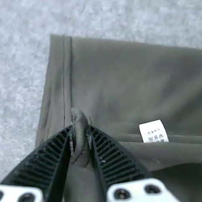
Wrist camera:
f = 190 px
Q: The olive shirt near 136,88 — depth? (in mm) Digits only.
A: 167
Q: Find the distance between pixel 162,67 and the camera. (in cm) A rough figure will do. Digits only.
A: 17
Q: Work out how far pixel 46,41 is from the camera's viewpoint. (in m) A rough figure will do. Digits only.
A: 0.17
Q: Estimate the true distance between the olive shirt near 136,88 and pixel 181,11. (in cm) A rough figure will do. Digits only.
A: 9
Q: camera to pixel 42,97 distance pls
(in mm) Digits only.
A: 171
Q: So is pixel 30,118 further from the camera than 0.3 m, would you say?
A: No
